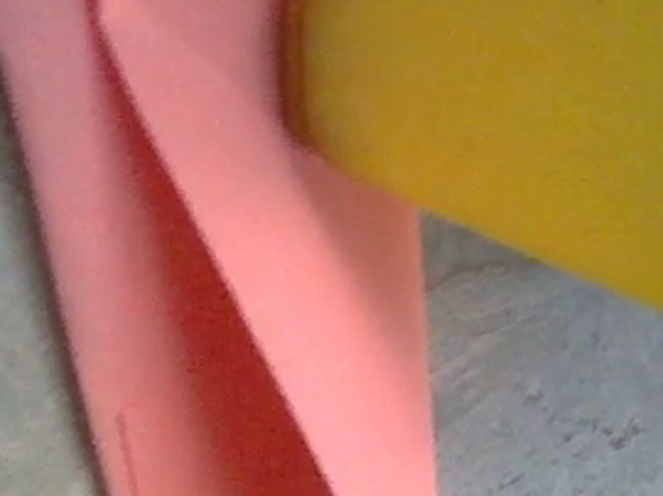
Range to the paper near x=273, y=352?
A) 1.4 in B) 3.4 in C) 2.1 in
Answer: B
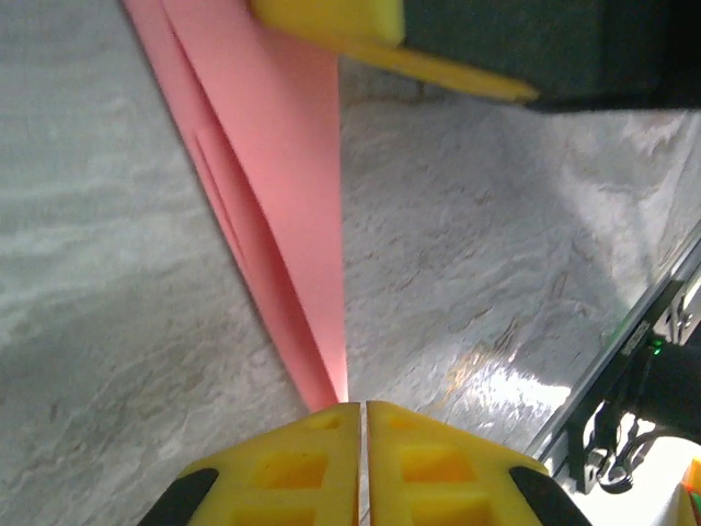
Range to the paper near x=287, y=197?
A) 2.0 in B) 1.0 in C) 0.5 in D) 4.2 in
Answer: D
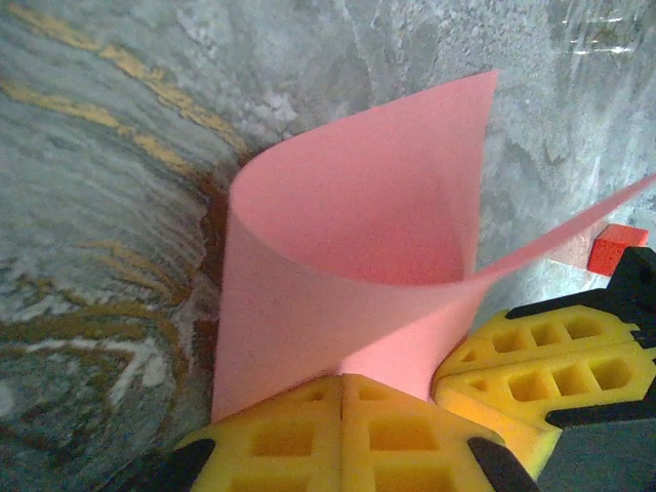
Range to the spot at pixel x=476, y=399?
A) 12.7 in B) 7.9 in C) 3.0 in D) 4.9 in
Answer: D
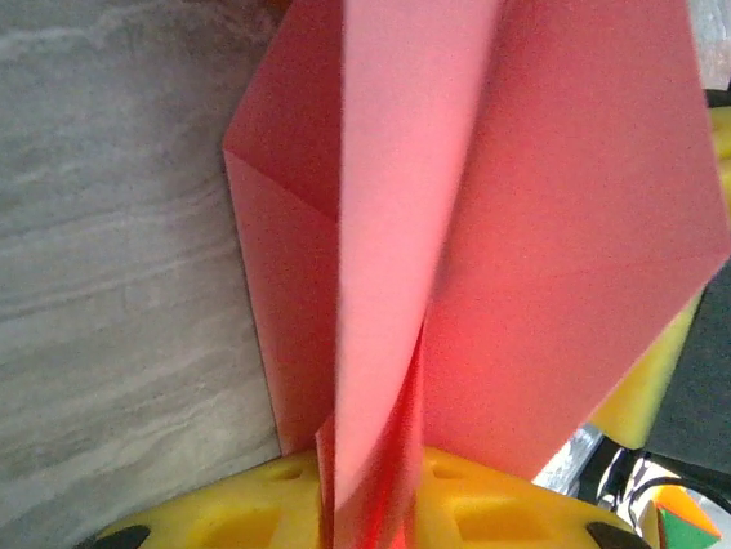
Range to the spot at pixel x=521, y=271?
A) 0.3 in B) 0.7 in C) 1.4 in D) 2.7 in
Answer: D
